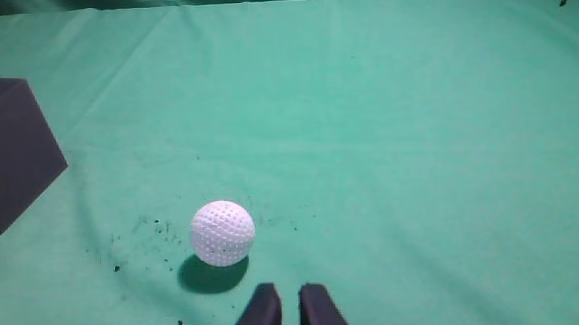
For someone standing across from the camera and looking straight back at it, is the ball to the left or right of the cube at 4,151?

left

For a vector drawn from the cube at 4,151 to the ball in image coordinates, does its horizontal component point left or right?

right

